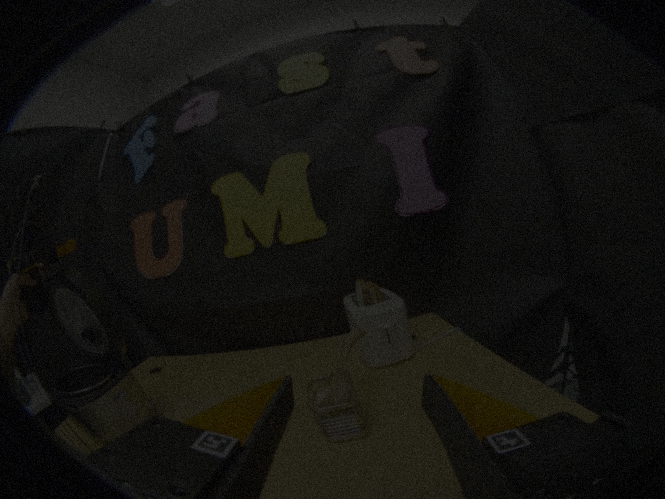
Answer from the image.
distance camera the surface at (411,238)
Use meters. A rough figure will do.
0.74m.

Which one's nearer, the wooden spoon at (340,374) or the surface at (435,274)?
The wooden spoon at (340,374).

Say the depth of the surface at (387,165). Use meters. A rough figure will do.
0.72m.

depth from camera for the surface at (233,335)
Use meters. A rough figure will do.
0.84m.

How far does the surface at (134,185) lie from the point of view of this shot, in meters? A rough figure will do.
0.94m.

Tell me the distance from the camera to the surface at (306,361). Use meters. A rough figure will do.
0.64m.

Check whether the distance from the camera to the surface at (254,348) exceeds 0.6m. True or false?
True.

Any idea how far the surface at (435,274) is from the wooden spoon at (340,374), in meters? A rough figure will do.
0.55m.

